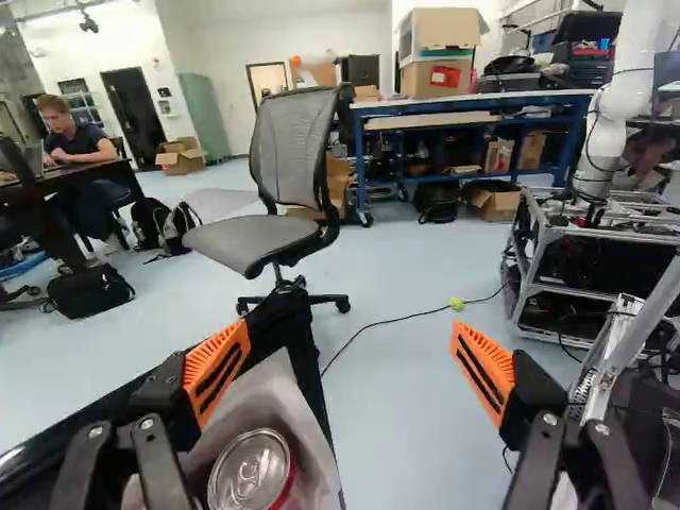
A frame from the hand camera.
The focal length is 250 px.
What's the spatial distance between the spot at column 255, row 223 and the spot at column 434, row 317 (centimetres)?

My estimate is 98 centimetres.

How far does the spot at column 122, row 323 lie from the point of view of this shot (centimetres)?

The spot at column 122, row 323 sits about 144 centimetres away.

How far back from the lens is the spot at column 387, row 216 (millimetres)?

I'd say 2594 millimetres.

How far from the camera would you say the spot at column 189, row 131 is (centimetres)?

Depth: 554 centimetres.

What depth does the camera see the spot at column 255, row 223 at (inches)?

Estimated at 44 inches.

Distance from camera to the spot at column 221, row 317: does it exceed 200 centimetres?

No

